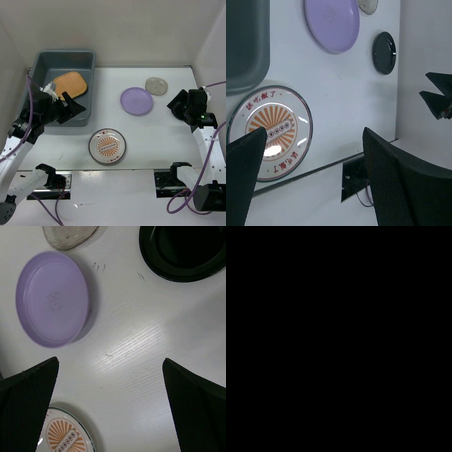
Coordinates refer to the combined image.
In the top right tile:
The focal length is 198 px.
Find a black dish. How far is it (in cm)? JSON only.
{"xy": [384, 52], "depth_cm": 70.0}
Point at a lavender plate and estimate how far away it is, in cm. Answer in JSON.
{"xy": [331, 15], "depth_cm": 50.7}
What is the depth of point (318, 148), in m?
0.52
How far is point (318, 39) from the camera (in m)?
0.47
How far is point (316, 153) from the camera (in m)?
0.52
